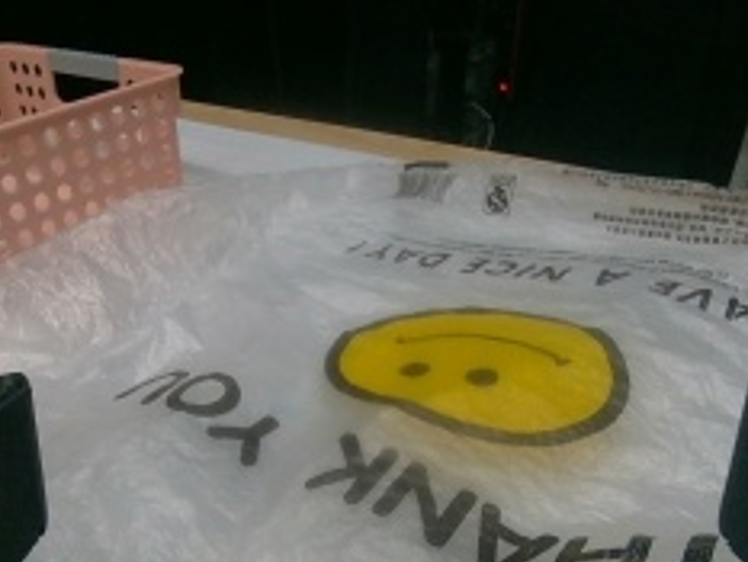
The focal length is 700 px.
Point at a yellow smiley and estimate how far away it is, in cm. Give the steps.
Location: (512, 377)
Edges: (330, 347), (625, 396)
Size in pixels = sqrt((625 - 330)**2 + (396 - 347)**2) = 299 px
Real size ~ 11.8 cm
Depth = focal length * real size / size in pixels = 700 * 11.8 / 299 = 27.6 cm
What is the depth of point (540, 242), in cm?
34.8
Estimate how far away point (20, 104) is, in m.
0.533
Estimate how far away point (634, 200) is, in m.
0.344
